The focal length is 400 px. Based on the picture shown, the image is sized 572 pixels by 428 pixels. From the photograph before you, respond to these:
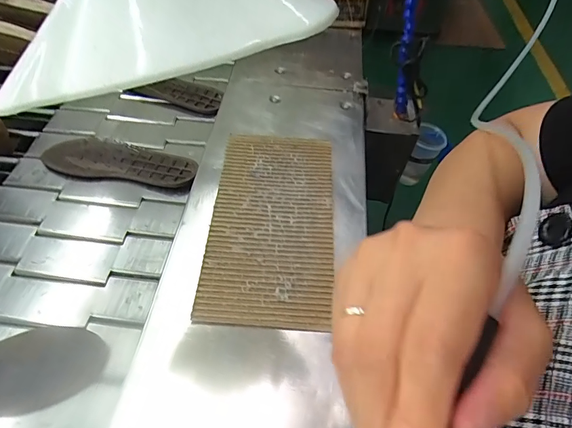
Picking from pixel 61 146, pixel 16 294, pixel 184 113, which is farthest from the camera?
pixel 184 113

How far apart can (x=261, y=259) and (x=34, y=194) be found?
1.232ft

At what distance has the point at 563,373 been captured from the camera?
17.5cm

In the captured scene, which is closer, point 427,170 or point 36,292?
point 36,292

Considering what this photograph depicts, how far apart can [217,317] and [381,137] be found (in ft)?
1.468

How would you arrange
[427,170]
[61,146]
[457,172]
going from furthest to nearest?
1. [427,170]
2. [61,146]
3. [457,172]

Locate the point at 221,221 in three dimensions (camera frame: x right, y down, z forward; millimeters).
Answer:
(-84, 10, 513)

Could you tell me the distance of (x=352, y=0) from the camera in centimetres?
76.4

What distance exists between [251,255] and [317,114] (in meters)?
0.295

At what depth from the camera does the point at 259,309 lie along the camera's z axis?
441 mm

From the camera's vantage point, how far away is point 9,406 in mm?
419

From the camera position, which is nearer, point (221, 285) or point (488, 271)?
point (488, 271)

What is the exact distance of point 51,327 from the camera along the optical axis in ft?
1.524

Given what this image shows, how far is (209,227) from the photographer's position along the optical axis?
0.506 metres

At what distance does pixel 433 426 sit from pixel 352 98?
2.031 feet

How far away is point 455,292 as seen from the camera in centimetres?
13.4

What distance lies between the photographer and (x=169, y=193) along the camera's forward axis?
1.967 ft

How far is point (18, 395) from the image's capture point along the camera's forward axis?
1.393 feet

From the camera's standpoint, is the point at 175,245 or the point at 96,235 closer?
the point at 175,245

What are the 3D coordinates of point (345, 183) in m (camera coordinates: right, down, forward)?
(0.086, -0.044, 0.564)

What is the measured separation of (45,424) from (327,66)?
0.678 metres

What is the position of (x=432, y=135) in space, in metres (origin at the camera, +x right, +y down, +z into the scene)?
(0.300, -0.162, 0.809)

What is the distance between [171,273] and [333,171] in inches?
10.56
